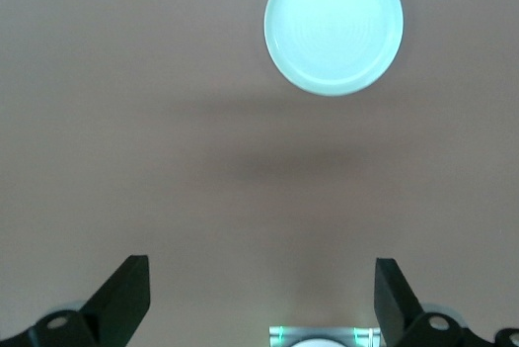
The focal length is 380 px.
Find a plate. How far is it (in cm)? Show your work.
Location: (333, 13)
Edge pixels: (264, 23), (403, 23)
Size in the image = 403 − 264 = 139 px
Real size ≈ 18.3 cm
Distance = focal length × real size ÷ size in the image = 380 × 18.3 ÷ 139 = 50.0 cm
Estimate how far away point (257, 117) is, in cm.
55.1
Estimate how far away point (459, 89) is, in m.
0.529
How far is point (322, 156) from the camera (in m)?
0.562
